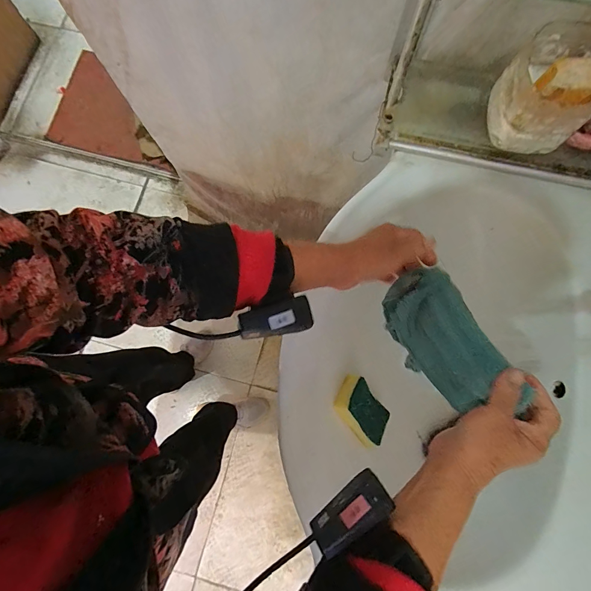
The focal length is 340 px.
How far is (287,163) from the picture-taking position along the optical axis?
81.8cm

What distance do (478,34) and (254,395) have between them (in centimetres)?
106.6

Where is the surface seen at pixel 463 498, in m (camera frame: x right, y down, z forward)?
(0.137, 0.166, 0.276)

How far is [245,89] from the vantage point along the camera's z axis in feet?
1.98

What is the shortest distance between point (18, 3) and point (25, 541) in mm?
2127

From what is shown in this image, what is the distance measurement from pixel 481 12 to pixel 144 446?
0.64 metres

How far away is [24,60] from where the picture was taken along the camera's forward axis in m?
1.34

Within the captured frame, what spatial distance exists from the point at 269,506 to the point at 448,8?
128.5 centimetres

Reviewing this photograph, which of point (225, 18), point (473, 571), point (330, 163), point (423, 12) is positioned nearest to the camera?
point (423, 12)

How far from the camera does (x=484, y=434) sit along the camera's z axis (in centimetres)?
28.9

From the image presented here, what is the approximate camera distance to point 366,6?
44.8cm

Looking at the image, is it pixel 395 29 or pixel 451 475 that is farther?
pixel 395 29

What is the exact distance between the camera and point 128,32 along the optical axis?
0.56 metres

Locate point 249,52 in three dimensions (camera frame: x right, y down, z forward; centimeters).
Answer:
(-7.3, -38.7, 53.7)

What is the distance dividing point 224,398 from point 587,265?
103.7 centimetres

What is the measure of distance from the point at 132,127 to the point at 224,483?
4.680ft

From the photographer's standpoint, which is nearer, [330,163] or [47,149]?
[330,163]

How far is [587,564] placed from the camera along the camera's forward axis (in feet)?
1.36

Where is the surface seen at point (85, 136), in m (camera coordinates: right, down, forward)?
(-0.866, -0.657, 1.390)

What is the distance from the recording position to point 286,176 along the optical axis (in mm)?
878

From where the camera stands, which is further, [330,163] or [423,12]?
[330,163]

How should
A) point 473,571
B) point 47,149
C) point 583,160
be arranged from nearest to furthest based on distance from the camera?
point 473,571 < point 583,160 < point 47,149

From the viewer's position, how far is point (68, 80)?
1392mm
